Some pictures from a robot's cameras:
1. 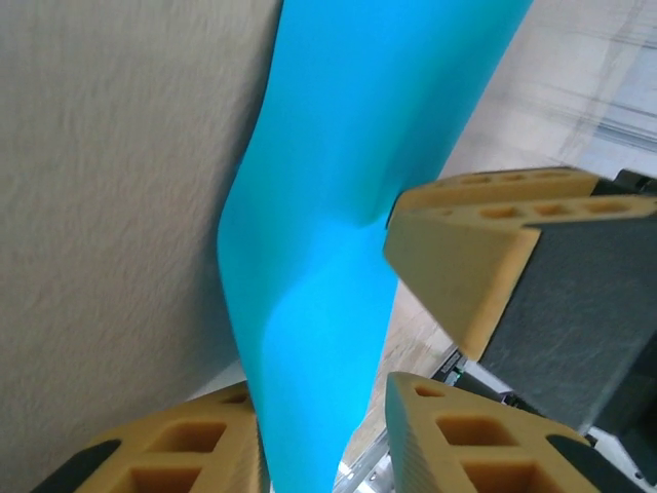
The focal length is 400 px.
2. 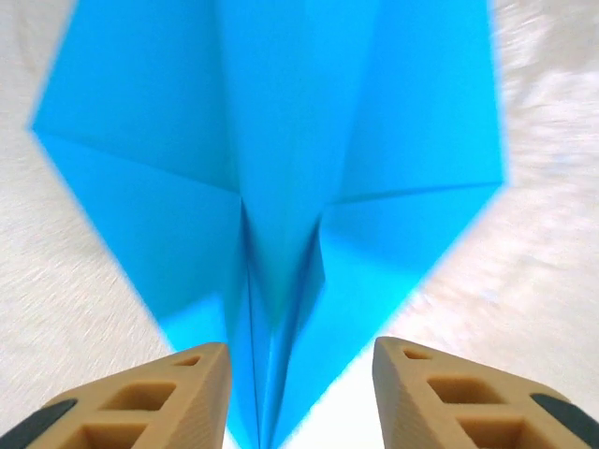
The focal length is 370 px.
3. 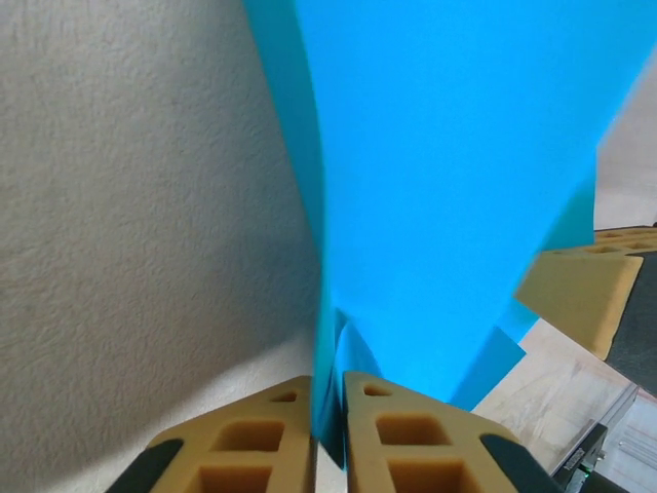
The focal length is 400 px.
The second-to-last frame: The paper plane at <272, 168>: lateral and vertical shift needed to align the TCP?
0.8 cm to the left / 3.8 cm up
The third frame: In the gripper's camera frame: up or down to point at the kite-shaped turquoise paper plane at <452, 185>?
Up
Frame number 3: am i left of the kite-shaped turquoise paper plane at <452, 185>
Yes
